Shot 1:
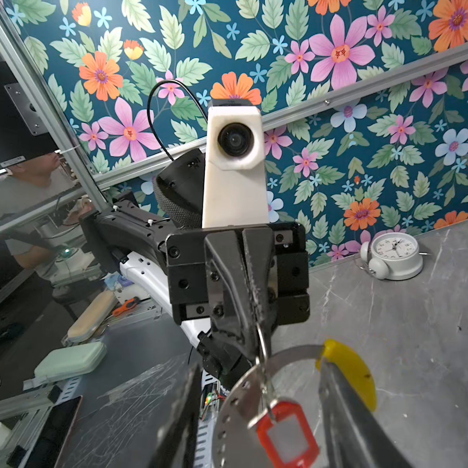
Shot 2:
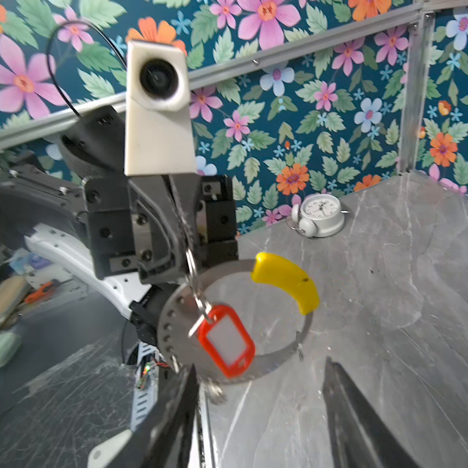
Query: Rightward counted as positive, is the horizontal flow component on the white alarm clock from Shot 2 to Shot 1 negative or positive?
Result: positive
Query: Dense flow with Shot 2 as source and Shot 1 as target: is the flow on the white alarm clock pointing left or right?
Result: right
